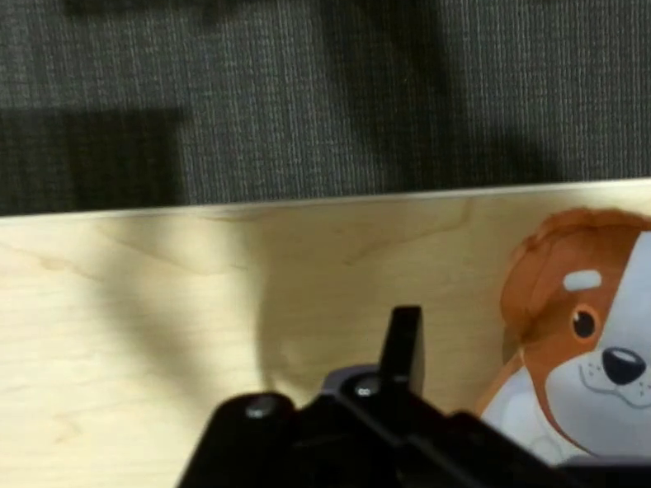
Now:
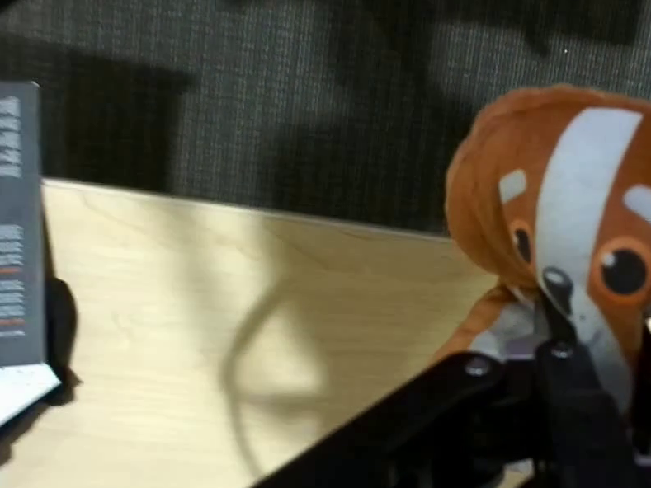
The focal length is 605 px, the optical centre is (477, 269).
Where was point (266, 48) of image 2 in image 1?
[248, 62]
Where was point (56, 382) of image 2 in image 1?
out of view
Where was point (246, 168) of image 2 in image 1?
[255, 193]
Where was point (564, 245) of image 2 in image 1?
moved
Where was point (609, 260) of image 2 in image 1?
moved
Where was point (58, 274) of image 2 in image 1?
out of view
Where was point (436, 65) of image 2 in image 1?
[429, 36]
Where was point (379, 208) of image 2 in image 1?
hidden
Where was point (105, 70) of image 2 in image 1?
[98, 124]
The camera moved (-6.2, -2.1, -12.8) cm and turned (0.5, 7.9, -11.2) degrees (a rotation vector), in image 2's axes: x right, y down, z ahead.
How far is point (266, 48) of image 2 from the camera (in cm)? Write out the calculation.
Same point in image 1: (248, 62)
Lens distortion: small
Corrected for the turn = (248, 62) rotated by (-0.5, -7.9, 11.2) degrees = (196, 4)
Shift in x = 196 − 266 = -70 px
Pixels from centre = 196 − 477 = -281 px
Depth = (focal length × move right − pixels from centre × move ahead) ÷ shift = (605 × (-6.2) − (-281) × (-12.8)) ÷ (-70) = (-3751 − 3596.8) ÷ (-70) = -7347.8 ÷ (-70) = 105.0 cm
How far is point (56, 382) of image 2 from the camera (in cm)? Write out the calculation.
Same point in image 1: out of view, so can't triangulate
Depth ≈ 33.6 cm
